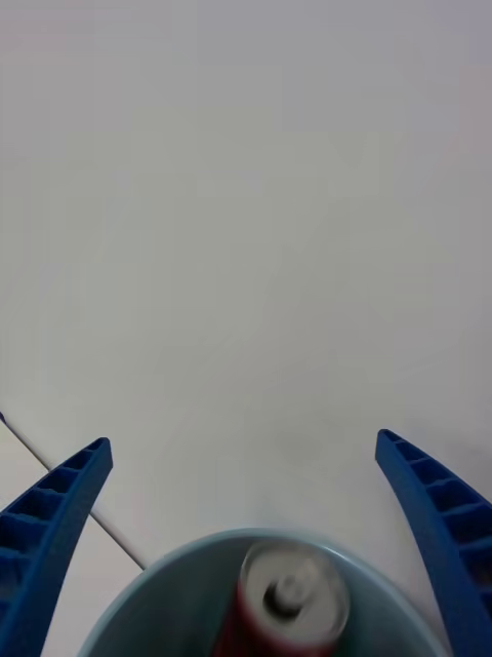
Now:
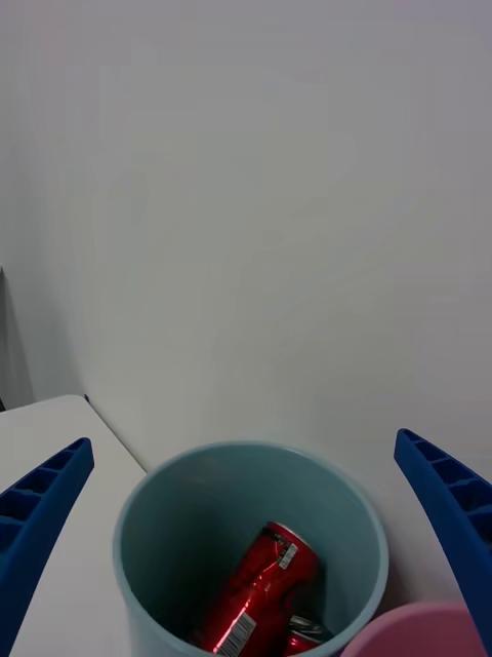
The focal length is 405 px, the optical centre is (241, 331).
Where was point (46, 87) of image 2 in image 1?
out of view
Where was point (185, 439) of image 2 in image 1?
[134, 483]
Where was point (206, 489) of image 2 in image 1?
[179, 605]
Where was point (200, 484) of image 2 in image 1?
[169, 603]
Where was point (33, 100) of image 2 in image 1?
out of view
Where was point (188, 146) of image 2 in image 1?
[93, 77]
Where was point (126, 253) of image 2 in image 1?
[22, 242]
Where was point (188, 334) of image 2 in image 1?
[124, 358]
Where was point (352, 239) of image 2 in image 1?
[409, 242]
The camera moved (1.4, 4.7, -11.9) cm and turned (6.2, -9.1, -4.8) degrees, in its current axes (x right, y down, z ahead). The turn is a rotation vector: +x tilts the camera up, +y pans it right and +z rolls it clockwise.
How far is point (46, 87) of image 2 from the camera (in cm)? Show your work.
Same point in image 1: out of view, so can't triangulate
Depth by eye ≈ 62.9 cm
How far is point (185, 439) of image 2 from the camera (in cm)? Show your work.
Same point in image 1: (134, 483)
Lens distortion: small
With the camera's turn undone = (134, 483) rotated by (-6.2, 9.1, 4.8) degrees = (183, 522)
Disparity in y = 522 − 439 = 83 px
Pixels from centre = 522 − 331 = 191 px
Depth = (focal length × move down − pixels from centre × move ahead) ÷ disparity = (405 × 4.7 − 191 × (-11.9)) ÷ 83 = (1903.5 − (-2272.9)) ÷ 83 = 4176.4 ÷ 83 = 50.3 cm
